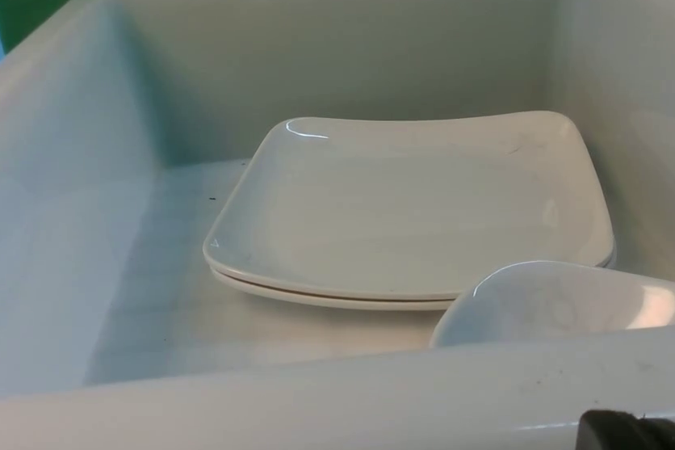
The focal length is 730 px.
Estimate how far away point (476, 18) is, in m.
0.56
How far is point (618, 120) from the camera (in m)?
0.49
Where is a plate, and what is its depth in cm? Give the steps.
Position in the image: (383, 209)
Opposite edges: (220, 213), (604, 202)
Size in pixels = √((604 - 220)² + (213 - 202)²) = 384 px
True size ≈ 24.6 cm
Distance = focal length × true size / size in pixels = 730 × 24.6 / 384 = 46.8 cm
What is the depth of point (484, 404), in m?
0.16
